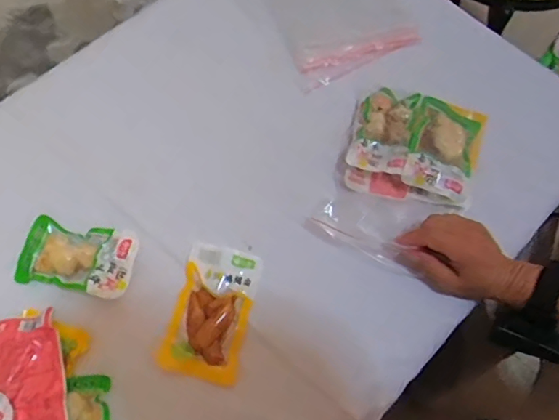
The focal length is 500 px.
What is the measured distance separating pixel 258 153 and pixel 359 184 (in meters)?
0.127

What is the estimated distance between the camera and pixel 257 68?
2.102 ft

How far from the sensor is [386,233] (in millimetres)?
568

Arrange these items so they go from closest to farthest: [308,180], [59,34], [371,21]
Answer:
[308,180]
[371,21]
[59,34]

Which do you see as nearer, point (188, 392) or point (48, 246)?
point (188, 392)

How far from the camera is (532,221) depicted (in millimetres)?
629

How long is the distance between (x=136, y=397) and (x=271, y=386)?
0.427ft

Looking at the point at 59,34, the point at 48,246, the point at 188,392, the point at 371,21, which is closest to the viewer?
the point at 188,392

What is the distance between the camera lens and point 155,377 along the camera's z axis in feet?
1.587

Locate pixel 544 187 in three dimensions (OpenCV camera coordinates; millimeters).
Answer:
(332, -29, 622)

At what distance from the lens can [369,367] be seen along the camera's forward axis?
0.516 metres

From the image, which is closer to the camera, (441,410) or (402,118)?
(402,118)

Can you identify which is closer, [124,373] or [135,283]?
[124,373]

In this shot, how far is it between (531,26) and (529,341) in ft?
2.653

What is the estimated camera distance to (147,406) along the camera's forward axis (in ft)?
1.556

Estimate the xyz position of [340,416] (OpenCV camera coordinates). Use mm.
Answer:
(61, 204, 492)

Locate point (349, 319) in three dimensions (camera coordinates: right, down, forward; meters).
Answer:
(0.076, 0.118, 0.536)

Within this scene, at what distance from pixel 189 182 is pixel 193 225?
5.1cm

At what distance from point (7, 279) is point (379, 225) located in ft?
1.369

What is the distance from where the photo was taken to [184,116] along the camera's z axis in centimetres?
59.5

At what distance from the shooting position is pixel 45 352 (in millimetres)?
476

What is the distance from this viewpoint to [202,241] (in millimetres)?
557

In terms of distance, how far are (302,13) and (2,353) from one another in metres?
0.547
